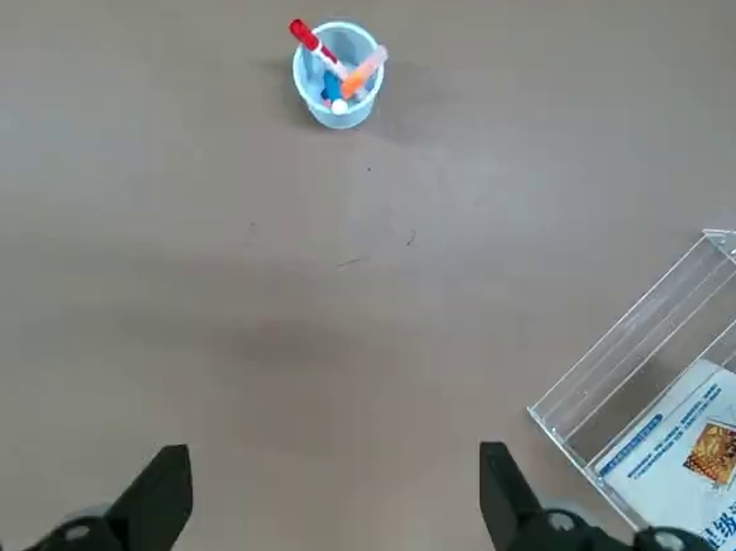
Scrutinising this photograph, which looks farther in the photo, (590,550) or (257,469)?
(257,469)

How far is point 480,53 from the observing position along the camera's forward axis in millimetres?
578

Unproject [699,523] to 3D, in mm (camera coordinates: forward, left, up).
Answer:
(428, -290, -218)

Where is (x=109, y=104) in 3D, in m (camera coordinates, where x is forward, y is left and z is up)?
(0.587, 0.312, 0.207)

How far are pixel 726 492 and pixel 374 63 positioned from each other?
1.660ft

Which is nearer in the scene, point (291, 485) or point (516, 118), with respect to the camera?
point (516, 118)

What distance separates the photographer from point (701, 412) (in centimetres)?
49.1

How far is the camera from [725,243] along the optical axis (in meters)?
0.60

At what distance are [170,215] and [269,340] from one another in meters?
0.20

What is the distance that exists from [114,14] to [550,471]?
78.2cm

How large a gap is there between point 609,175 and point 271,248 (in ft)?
1.38

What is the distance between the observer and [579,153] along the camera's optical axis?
0.59m

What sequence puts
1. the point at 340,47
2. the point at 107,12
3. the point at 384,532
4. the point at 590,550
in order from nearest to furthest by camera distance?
the point at 590,550, the point at 340,47, the point at 107,12, the point at 384,532

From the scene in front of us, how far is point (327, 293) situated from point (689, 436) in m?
0.41

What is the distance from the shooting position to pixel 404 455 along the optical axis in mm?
633

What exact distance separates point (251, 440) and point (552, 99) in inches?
22.27

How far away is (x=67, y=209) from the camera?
0.60m

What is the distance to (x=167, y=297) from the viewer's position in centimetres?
61.2

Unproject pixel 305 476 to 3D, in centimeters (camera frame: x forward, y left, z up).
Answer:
(63.8, 8.1, -26.3)

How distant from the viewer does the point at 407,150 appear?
59.1 centimetres

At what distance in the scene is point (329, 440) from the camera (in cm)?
63.2

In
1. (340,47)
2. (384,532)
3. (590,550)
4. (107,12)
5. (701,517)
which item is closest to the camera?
(590,550)

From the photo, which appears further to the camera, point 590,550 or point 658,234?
point 658,234
